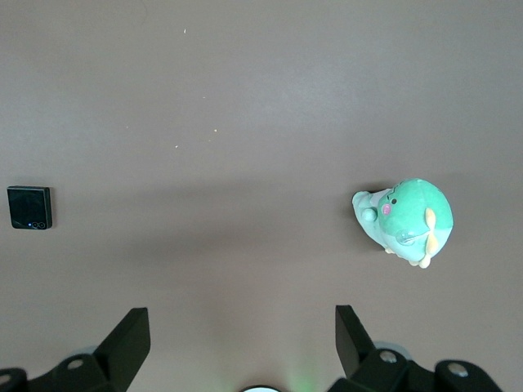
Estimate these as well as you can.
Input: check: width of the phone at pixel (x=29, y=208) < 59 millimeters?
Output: No.
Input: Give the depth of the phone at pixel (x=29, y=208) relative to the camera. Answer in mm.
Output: 607
